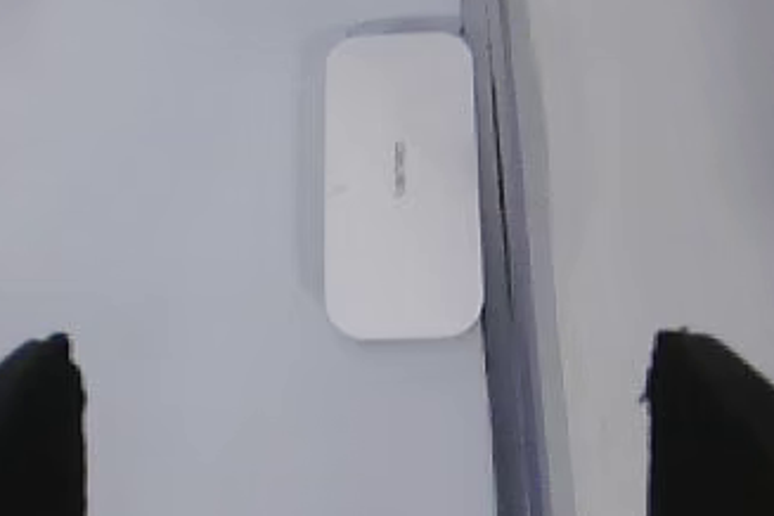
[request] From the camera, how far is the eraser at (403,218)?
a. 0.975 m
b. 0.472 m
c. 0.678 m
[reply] b.
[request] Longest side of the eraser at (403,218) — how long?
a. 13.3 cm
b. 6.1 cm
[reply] a.
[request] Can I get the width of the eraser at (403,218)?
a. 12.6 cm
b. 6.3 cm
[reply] b.
